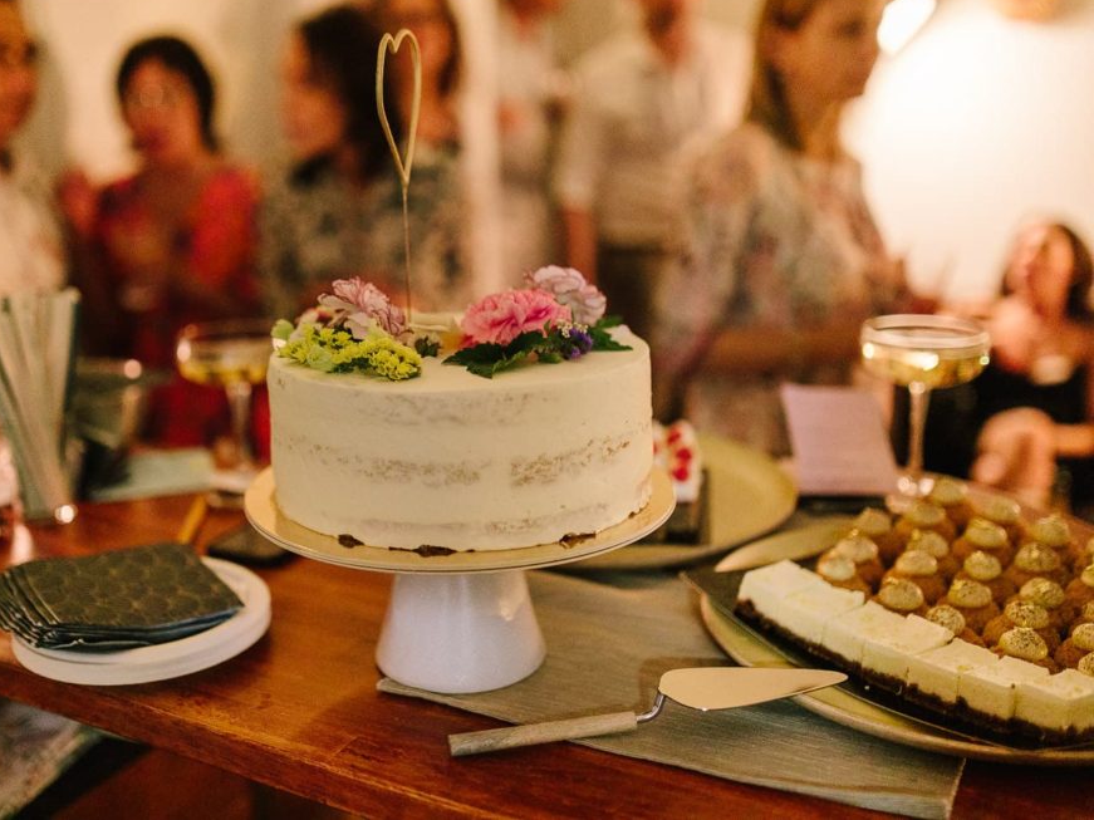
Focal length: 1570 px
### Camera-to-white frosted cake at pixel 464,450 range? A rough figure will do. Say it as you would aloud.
eight hundred sixty-nine millimetres

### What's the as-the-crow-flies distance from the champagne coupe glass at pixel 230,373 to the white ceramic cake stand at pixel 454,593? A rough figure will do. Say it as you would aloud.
four hundred twenty-four millimetres

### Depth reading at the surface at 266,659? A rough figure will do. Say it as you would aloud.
nine hundred seventy-six millimetres

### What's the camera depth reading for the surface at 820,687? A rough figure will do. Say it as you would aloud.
eight hundred sixty-nine millimetres

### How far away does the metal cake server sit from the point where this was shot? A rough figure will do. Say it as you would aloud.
eight hundred eighty-nine millimetres

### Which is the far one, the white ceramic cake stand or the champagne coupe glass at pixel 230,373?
the champagne coupe glass

